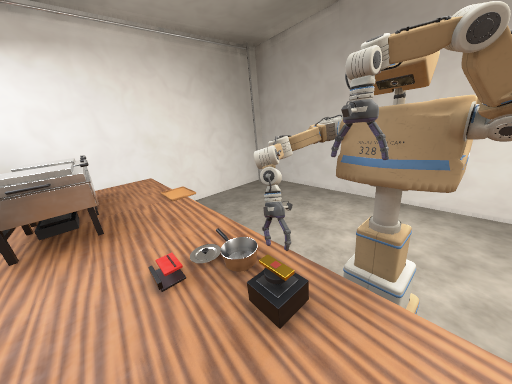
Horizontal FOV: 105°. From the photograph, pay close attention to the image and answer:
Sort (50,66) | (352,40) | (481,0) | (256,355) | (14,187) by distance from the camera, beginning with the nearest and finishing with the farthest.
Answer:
(256,355), (14,187), (481,0), (50,66), (352,40)

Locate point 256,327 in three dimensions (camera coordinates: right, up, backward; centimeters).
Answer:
(0.2, -44.9, -65.2)

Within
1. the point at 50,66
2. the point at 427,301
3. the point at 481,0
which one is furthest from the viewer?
the point at 50,66

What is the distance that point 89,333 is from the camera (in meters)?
0.691

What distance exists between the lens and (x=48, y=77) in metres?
2.582

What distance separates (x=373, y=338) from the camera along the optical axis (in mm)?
586

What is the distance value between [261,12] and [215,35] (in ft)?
3.509

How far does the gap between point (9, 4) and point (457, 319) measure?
5191 mm

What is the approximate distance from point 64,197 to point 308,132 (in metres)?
1.484

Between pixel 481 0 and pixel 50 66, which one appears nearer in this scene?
pixel 481 0

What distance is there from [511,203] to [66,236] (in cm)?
448.7

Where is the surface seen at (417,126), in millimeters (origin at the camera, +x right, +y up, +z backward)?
(552, 224, -673)

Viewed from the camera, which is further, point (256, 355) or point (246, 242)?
point (246, 242)

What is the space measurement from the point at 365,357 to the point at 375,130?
0.622 m

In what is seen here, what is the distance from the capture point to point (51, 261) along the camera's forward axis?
3.743 feet

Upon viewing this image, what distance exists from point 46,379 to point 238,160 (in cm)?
444.6

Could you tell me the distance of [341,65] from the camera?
10.718 ft

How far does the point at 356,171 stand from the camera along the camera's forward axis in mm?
843

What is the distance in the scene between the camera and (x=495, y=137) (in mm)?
571

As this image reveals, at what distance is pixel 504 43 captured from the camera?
0.453 m

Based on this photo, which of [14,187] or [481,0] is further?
[481,0]

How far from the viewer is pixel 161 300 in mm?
796

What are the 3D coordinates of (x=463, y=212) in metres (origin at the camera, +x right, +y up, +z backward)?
(2.804, -0.277, -2.659)
